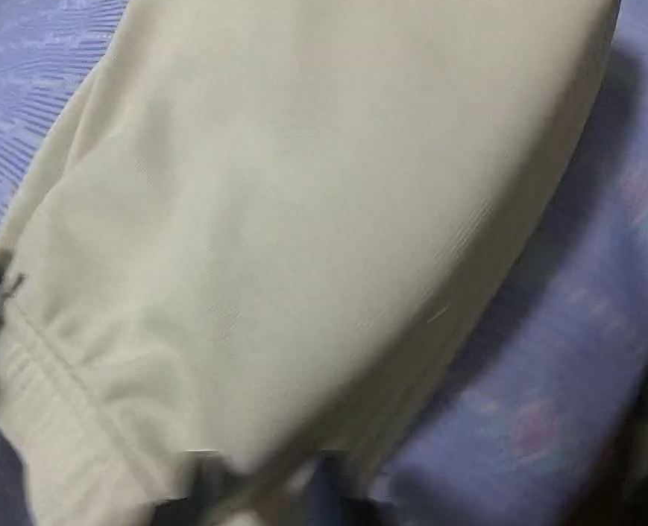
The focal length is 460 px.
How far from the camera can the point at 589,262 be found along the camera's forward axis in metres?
0.14

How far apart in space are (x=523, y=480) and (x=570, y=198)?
0.09 m

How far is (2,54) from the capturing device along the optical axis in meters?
0.51

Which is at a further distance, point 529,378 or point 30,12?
point 30,12

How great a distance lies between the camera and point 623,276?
0.423 feet

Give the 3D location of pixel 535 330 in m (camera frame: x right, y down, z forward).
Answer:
(0.069, 0.019, 0.136)

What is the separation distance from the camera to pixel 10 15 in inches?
23.72

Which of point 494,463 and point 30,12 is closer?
point 494,463

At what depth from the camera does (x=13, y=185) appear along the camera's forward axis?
0.33 meters

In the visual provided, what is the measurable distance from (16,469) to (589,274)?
1.049 feet

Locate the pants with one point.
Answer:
(315, 165)

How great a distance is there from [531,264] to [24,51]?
600 mm

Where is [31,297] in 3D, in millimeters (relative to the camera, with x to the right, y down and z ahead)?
(-133, 12, 180)

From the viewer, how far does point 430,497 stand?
131 mm

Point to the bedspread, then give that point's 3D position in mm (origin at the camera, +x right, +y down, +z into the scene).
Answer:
(590, 351), at (86, 24, 127)

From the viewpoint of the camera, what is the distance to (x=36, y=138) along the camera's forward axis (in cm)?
33.4

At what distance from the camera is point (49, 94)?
0.35m

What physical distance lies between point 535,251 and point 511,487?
7.6 centimetres
